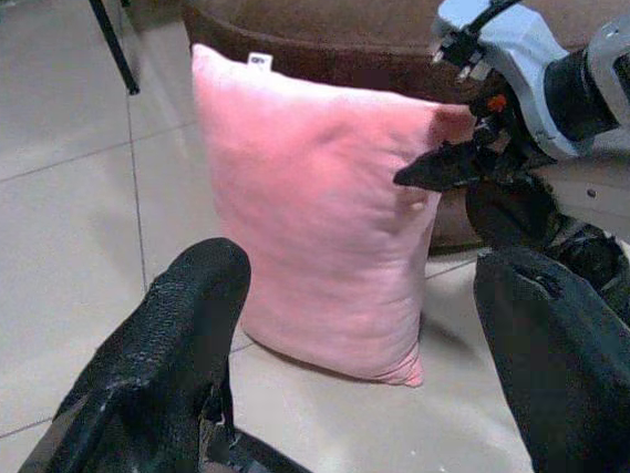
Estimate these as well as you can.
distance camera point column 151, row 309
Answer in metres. I'd say 0.070 metres.
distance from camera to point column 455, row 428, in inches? It's roughly 21.4 inches from the lens.
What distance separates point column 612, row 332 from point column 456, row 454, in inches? Straight line: 21.0 inches.
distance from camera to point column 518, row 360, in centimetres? About 8.2 centimetres.
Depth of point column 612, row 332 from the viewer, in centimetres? Around 6.5 centimetres.
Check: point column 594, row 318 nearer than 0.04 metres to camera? Nope
